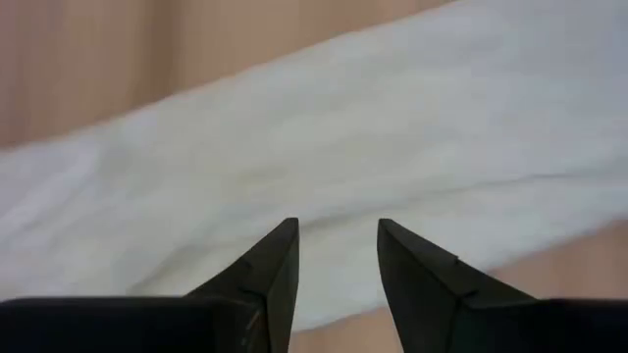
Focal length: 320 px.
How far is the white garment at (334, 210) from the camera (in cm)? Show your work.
Real size ~ 19.5 cm
Edge pixels: (283, 58), (367, 308)
Size in the image = sqrt((367 - 283)**2 + (308 - 58)**2) = 264 px
Depth = focal length * real size / size in the image = 320 * 19.5 / 264 = 23.6 cm
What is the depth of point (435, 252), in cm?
7.9
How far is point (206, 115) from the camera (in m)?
0.233
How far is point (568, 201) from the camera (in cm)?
24.4
